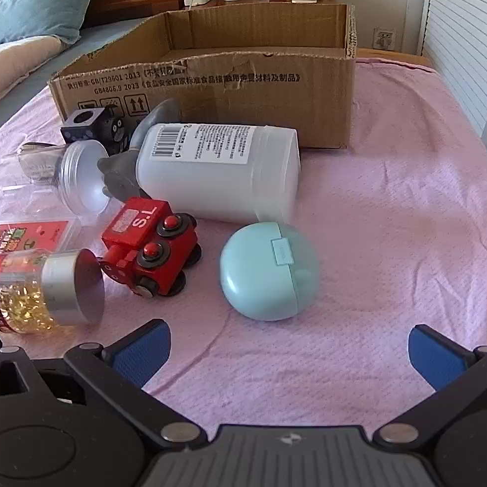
Prompt: What is the Euclidean distance between the capsule bottle at (30, 291) and the red toy train at (149, 247)?
1) 0.034 metres 2) 0.068 metres 3) 0.017 metres
Response: 2

Prompt: Give me the depth of the open cardboard box at (224, 83).
1) 0.064 metres 2) 0.238 metres 3) 0.124 metres 4) 0.033 metres
Response: 2

Prompt: Tell me the distance from the viewpoint to the capsule bottle at (30, 291).
1) 0.324 metres 2) 0.708 metres 3) 0.148 metres 4) 0.068 metres
Response: 3

Prompt: distance from camera to the white bottle at (219, 170)?
1) 0.178 metres 2) 0.100 metres 3) 0.056 metres 4) 0.032 metres
Response: 1

Prompt: Tell me how far it is between the open cardboard box at (224, 83) and the teal oval case at (269, 269).
1) 0.142 metres 2) 0.047 metres 3) 0.248 metres 4) 0.081 metres
Response: 1

Prompt: Could you tell me whether the teal oval case at (269, 269) would fit into a gap 0.02 metres wide?
1) No 2) Yes
Response: 1

